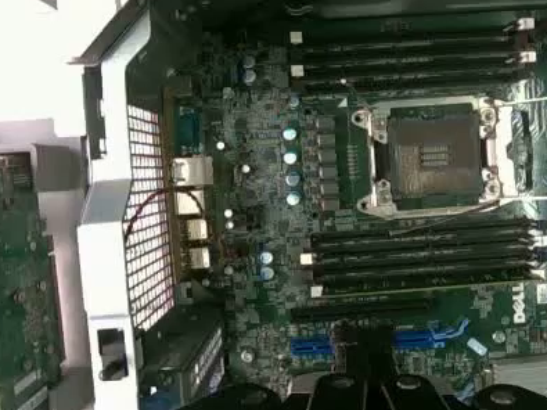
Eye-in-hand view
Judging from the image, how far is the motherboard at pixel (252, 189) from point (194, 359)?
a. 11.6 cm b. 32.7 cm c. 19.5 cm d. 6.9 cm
a.
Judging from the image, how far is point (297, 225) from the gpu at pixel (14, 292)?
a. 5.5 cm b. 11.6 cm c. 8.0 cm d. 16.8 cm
d.
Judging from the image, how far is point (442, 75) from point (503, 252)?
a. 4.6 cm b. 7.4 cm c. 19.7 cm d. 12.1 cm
d.
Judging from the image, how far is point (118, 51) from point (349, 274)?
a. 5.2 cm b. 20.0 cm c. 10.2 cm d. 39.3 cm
b.
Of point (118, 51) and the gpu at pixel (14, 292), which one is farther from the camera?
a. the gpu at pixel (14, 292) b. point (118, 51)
a.
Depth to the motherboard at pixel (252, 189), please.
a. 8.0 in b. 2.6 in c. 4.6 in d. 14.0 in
d.
